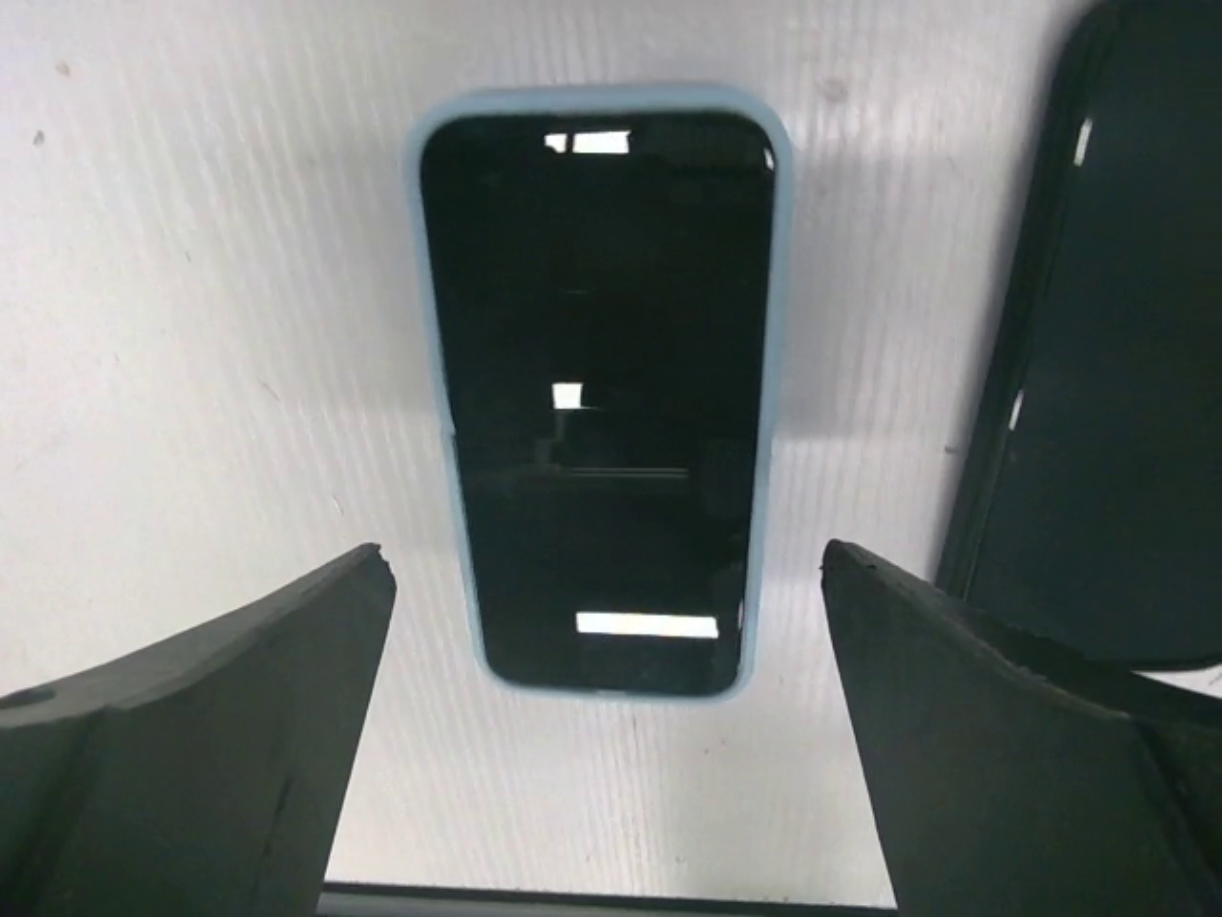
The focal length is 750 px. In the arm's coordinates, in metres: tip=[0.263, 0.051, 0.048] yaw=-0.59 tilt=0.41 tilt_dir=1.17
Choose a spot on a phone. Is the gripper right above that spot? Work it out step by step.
Phone: pixel (1083, 539)
Spot straight below the gripper: (618, 481)
Offset right in the picture: about 0.110 m
Offset up in the picture: about -0.011 m
Picture right, in the arm's axes = (cos(yaw), sin(yaw)) = (cos(-0.59), sin(-0.59)) = (0.831, -0.556)
Picture up, in the arm's axes = (-sin(yaw), cos(yaw)) = (0.556, 0.831)
Move = offset right * picture right + offset up * picture up = 0.110 * (0.831, -0.556) + (-0.011) * (0.556, 0.831) = (0.085, -0.070) m
Goal = tip + move = (0.263, 0.051) + (0.085, -0.070) = (0.348, -0.019) m
Length of the move = sqrt(0.085^2 + (-0.070)^2) = 0.110 m
Lined up (within 0.02 m)? 0.110 >= 0.02, so no
